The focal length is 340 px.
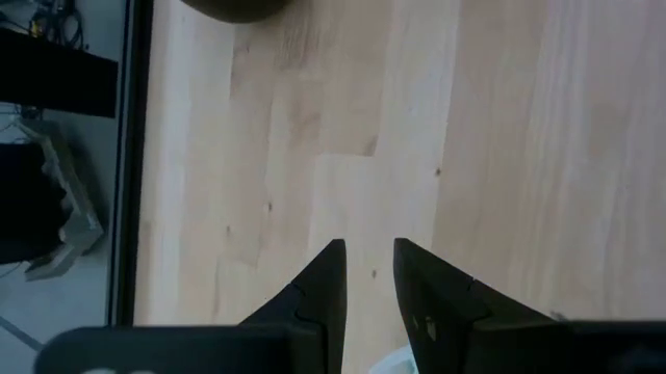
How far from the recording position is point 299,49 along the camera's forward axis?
0.869 feet

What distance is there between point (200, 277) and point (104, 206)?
1.887 metres

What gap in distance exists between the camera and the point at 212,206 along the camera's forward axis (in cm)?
30.9

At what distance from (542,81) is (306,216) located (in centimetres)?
18.1

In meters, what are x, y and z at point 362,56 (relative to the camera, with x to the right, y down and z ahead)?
(0.019, -0.096, 0.242)

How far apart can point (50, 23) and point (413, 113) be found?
2737mm

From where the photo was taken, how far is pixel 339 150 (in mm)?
251

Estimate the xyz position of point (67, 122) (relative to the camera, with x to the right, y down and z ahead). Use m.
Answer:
(-1.586, -0.404, 1.968)

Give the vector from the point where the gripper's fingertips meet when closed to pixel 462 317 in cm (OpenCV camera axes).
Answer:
(1.3, 0.4, -4.9)

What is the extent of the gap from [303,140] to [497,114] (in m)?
0.138

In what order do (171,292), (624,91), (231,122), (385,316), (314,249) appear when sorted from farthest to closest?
(171,292) > (231,122) > (314,249) > (385,316) > (624,91)

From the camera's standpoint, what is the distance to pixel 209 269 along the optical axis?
31.3 centimetres

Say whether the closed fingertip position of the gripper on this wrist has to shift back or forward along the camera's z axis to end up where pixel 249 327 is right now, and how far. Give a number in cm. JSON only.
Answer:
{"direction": "back", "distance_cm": 7.4}

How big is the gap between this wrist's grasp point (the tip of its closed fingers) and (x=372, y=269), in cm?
14.0

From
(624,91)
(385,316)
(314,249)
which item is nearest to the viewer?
(624,91)

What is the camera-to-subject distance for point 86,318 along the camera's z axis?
1.945 metres

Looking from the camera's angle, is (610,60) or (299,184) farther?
(299,184)

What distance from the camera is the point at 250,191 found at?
0.289m

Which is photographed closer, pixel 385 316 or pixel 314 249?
pixel 385 316

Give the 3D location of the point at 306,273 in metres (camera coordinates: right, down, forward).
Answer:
(-0.007, 0.020, 0.079)

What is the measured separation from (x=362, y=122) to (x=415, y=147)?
0.141 ft

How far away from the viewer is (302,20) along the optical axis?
263 millimetres

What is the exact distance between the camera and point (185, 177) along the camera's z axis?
0.324 metres

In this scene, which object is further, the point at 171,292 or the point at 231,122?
the point at 171,292

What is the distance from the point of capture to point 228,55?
0.297 metres

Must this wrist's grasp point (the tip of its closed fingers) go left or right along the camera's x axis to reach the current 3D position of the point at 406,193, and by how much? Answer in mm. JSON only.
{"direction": "right", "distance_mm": 38}

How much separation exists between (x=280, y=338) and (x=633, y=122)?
0.222 metres
